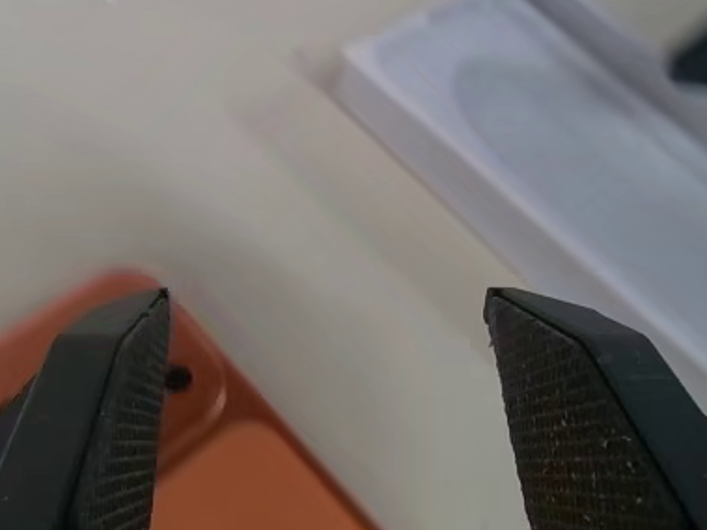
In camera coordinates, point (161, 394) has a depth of 9.2cm.
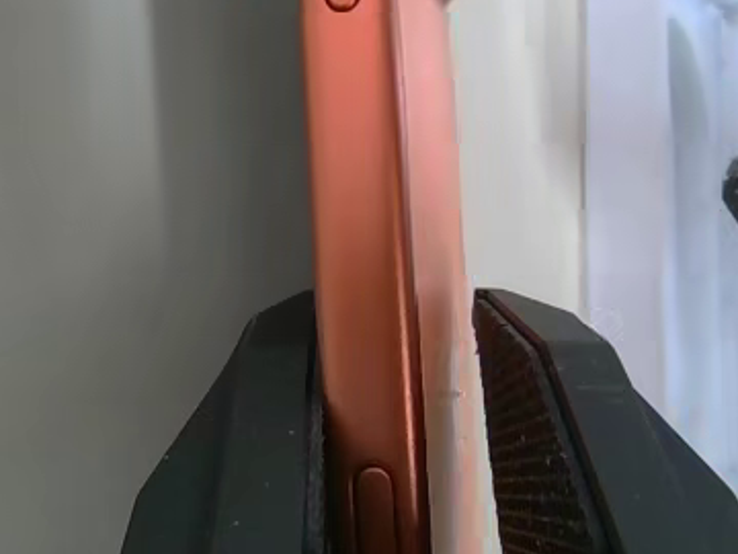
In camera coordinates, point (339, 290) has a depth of 7.0cm.
